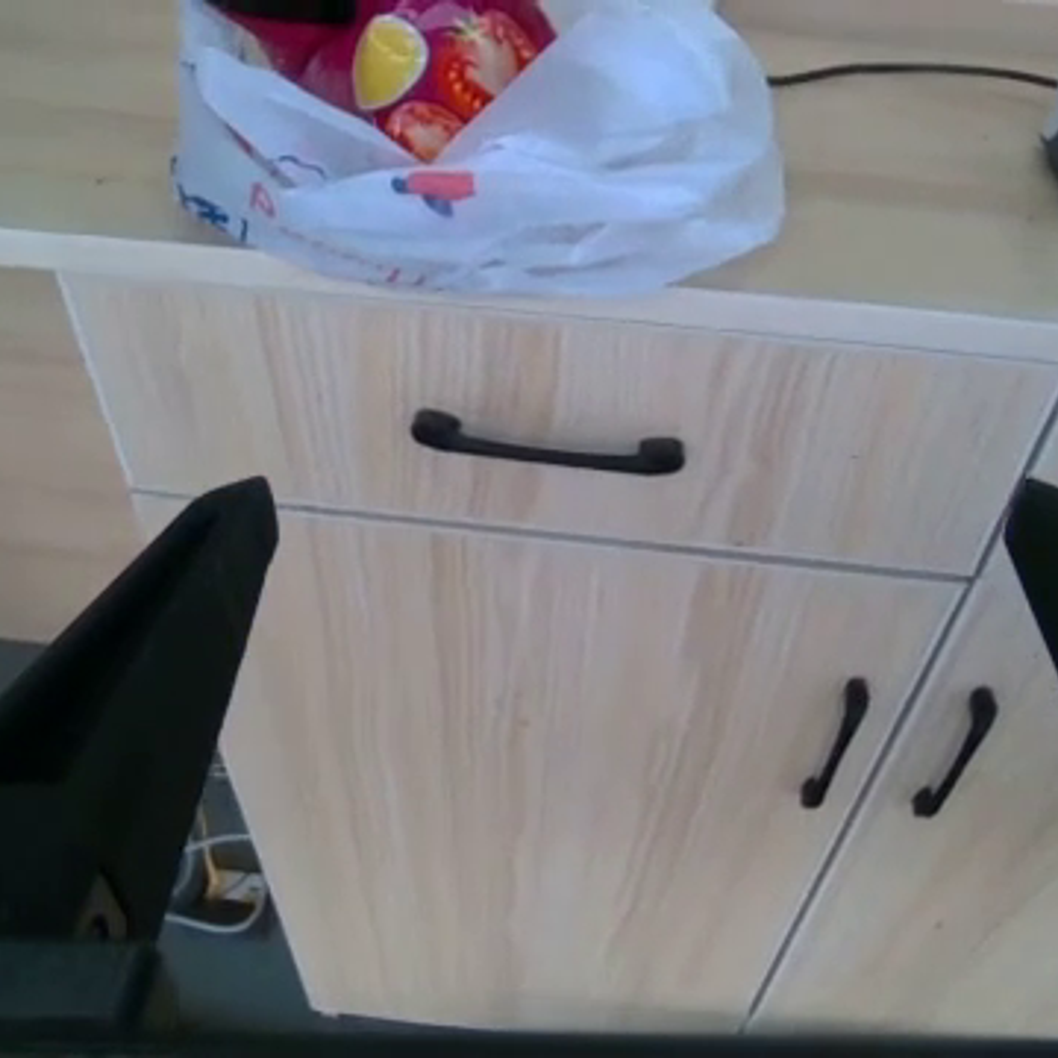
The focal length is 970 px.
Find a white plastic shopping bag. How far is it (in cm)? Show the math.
Position in the image: (601, 189)
Edge pixels: (180, 148), (777, 148)
Size in the image = 777 − 180 = 597 px
Actual size ≈ 23.9 cm
Depth = focal length × actual size ÷ size in the image = 970 × 23.9 ÷ 597 = 38.8 cm
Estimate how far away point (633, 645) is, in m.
0.57
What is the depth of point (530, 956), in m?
0.90
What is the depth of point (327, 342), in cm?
44.6
